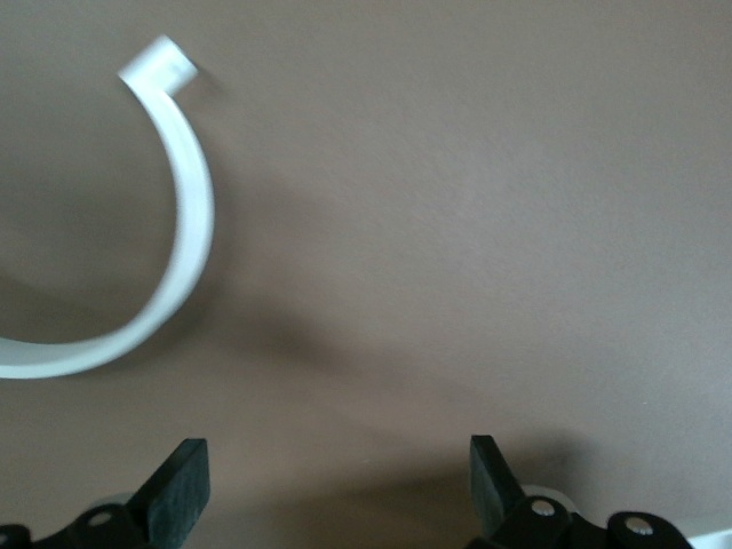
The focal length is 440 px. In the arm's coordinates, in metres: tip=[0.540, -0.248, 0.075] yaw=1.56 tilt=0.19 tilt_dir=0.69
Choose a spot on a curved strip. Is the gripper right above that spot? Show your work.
Curved strip: at (195, 228)
Spot straight below the gripper: (332, 360)
Gap right in the picture ~ -0.060 m
Gap up in the picture ~ 0.076 m
Picture right, in the arm's axes = (cos(yaw), sin(yaw)) = (cos(1.56), sin(1.56)) = (0.011, 1.000)
Picture up, in the arm's axes = (-sin(yaw), cos(yaw)) = (-1.000, 0.011)
Move = gap right * picture right + gap up * picture up = -0.060 * (0.011, 1.000) + 0.076 * (-1.000, 0.011) = (-0.077, -0.059) m
New position = tip + move = (0.540, -0.248) + (-0.077, -0.059) = (0.463, -0.307) m
Length of the move = sqrt((-0.077)**2 + (-0.059)**2) = 0.097 m
Lined up (within 0.02 m)? 0.097 >= 0.02, so no
